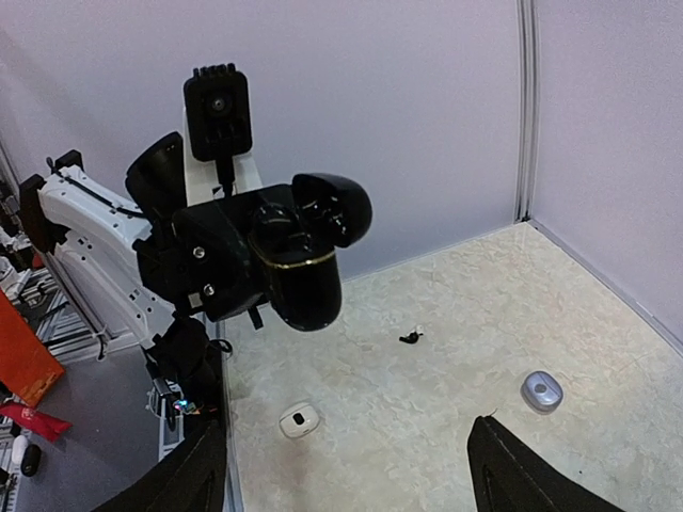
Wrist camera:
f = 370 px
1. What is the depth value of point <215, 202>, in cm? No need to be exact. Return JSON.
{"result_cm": 20}
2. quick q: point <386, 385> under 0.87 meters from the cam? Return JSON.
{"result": true}
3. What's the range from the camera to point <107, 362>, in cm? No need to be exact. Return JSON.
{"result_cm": 63}
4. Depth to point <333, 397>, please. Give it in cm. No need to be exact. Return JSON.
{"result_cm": 51}
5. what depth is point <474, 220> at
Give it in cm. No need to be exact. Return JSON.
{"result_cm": 81}
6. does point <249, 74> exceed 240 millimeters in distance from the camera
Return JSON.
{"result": true}
